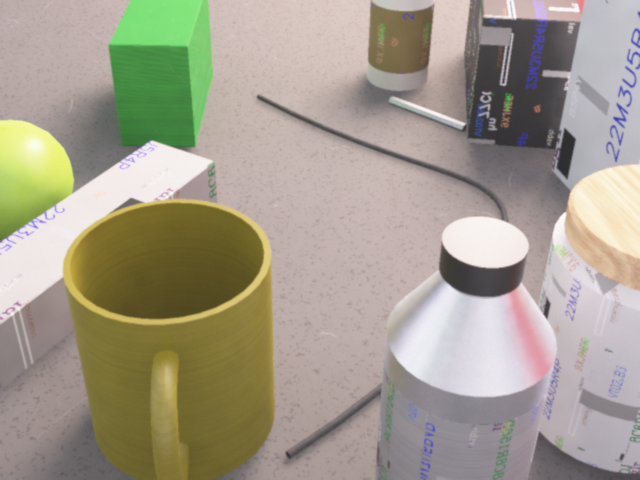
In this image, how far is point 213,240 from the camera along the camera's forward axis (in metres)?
0.425

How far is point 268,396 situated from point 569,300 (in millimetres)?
143

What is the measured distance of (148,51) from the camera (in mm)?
603

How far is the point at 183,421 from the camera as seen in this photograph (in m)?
0.380

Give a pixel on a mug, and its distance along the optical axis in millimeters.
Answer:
(201, 349), 359 millimeters

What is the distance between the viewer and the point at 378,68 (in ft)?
2.363

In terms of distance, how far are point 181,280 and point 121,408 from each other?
83mm

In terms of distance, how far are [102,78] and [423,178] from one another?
292 millimetres

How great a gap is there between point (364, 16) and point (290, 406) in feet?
1.659

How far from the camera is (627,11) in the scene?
512 millimetres

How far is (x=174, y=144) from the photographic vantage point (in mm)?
645

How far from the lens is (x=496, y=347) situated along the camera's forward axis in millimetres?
312

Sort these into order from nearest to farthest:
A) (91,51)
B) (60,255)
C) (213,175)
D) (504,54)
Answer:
(60,255) < (213,175) < (504,54) < (91,51)

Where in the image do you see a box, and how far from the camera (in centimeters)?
(518, 70), 61.8 centimeters

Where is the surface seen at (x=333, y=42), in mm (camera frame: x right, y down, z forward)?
(12, -177, 800)

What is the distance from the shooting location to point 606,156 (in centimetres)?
55.6

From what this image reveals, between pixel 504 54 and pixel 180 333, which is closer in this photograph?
pixel 180 333

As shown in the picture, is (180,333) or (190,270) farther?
(190,270)

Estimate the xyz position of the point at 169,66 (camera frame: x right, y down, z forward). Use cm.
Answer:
(-10.3, -11.9, 60.9)
